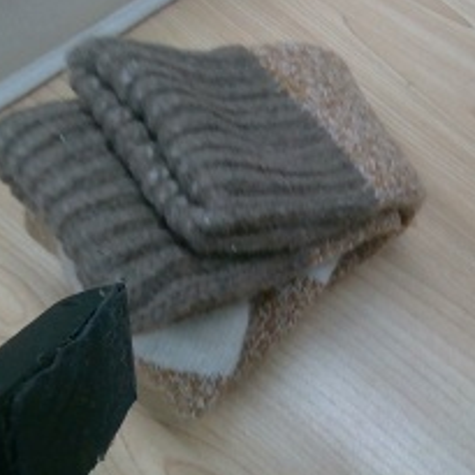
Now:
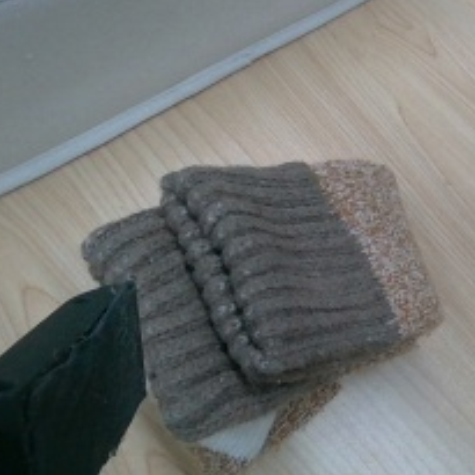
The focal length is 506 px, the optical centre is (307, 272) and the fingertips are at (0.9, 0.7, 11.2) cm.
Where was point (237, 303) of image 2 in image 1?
[169, 165]
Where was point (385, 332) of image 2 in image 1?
[358, 197]
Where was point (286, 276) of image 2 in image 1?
[227, 137]
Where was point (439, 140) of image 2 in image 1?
[392, 45]
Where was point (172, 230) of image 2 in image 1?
[87, 110]
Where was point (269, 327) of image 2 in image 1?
[209, 177]
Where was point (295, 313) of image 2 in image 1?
[242, 168]
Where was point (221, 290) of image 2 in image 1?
[149, 158]
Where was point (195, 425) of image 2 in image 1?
[136, 308]
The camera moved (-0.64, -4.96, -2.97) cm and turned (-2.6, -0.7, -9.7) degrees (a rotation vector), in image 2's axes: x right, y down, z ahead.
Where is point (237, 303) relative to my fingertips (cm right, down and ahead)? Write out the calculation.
Same point in image 1: (169, 165)
Lens distortion: small
With the camera's turn undone = (169, 165) rotated by (2.6, 0.7, 9.7) degrees = (196, 120)
Shift in y = 120 − 303 = -183 px
Pixels from centre = 120 − 272 = -152 px
Depth = (focal length × move down − pixels from centre × move ahead) ÷ shift = (506 × (-4.96) − (-152) × (-2.97)) ÷ (-183) = (-2509.76 − 451.44) ÷ (-183) = -2961.2 ÷ (-183) = 16.2 cm
Right of the camera = (x − centre x) × depth ÷ focal length = (237 − 307) × 16.2 ÷ 506 = -2.2 cm
Down from the camera = (y − centre y) × depth ÷ focal length = (303 − 272) × 16.2 ÷ 506 = 1.0 cm
From the fingertips = (right, down, depth) − fingertips = (-2.2, 1.0, 16.2) − (0.9, 0.7, 11.2) = (-3.1, 0.3, 5.0) cm
Would the fingertips close on that exact spot? no
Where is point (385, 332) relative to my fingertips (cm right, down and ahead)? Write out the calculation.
Same point in image 1: (358, 197)
Lens distortion: small
With the camera's turn undone = (358, 197) rotated by (2.6, 0.7, 9.7) degrees = (379, 184)
Shift in y = 184 − 332 = -148 px
Pixels from centre = 184 − 272 = -88 px
Depth = (focal length × move down − pixels from centre × move ahead) ÷ shift = (506 × (-4.96) − (-88) × (-2.97)) ÷ (-148) = (-2509.76 − 261.36) ÷ (-148) = -2771.12 ÷ (-148) = 18.7 cm
Right of the camera = (x − centre x) × depth ÷ focal length = (385 − 307) × 18.7 ÷ 506 = 2.9 cm
Down from the camera = (y − centre y) × depth ÷ focal length = (332 − 272) × 18.7 ÷ 506 = 2.2 cm
From the fingertips = (right, down, depth) − fingertips = (2.9, 2.2, 18.7) − (0.9, 0.7, 11.2) = (2.0, 1.5, 7.5) cm
Would the fingertips close on that exact spot? no
